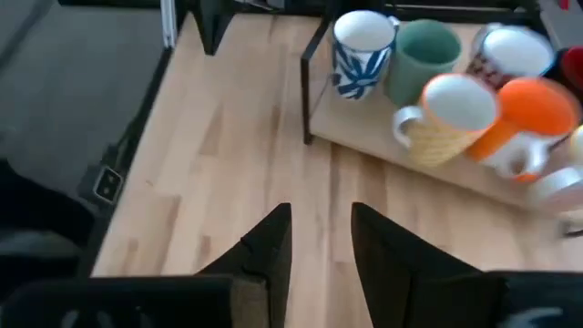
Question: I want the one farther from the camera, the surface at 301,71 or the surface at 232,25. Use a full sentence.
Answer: Measured from the camera, the farther of the surface at 301,71 and the surface at 232,25 is the surface at 232,25.

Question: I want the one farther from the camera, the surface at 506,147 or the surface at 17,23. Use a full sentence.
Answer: Measured from the camera, the farther of the surface at 506,147 and the surface at 17,23 is the surface at 17,23.

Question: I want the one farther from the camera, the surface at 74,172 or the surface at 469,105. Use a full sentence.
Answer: Measured from the camera, the farther of the surface at 74,172 and the surface at 469,105 is the surface at 74,172.

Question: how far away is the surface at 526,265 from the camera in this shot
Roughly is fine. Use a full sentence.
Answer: The surface at 526,265 lies at roughly 40 centimetres from the camera.

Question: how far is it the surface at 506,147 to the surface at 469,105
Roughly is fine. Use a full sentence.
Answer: The real-world distance between the surface at 506,147 and the surface at 469,105 is approximately 7 centimetres.

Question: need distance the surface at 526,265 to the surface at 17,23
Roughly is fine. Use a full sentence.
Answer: Between the surface at 526,265 and the surface at 17,23, the distance is 278 centimetres.

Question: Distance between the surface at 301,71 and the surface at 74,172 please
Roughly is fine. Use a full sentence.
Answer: The surface at 301,71 and the surface at 74,172 sit about 151 centimetres from each other.

